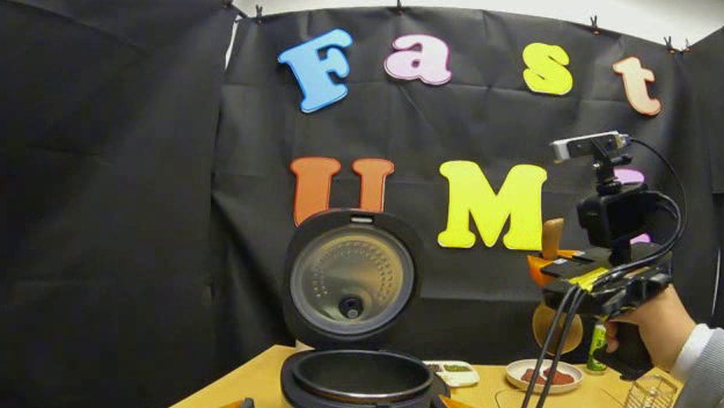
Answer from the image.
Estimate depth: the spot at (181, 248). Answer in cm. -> Close to 98.4 cm.
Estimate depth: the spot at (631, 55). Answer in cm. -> Close to 100.0 cm.
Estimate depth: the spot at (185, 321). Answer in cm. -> Close to 95.8 cm.
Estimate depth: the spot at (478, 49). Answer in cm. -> Close to 114.2 cm.
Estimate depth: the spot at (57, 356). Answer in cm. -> Close to 59.6 cm.
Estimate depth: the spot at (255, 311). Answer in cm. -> Close to 106.0 cm.
